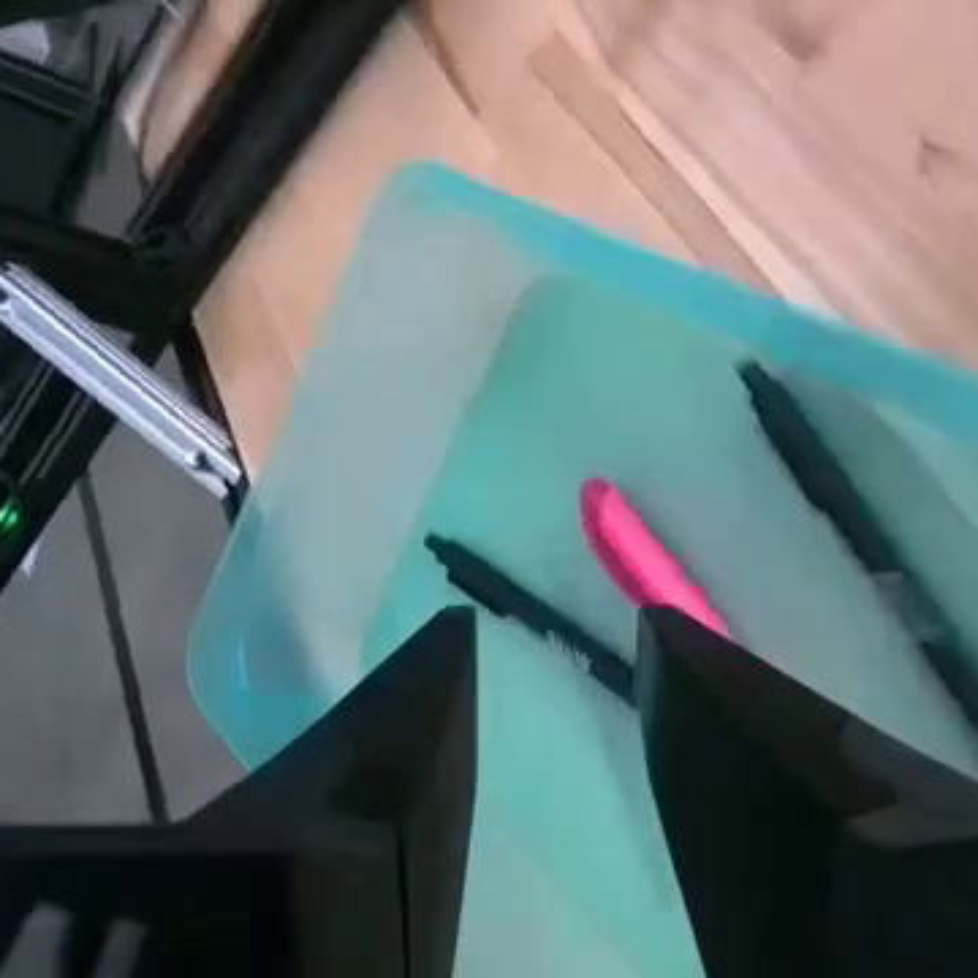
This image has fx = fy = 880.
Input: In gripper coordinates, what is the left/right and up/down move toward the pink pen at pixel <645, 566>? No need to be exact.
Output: 0.04 meters to the right; 0.05 meters down
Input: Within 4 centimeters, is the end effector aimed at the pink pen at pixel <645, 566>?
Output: no
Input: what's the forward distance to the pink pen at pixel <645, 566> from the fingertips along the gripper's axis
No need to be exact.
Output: 0.14 meters
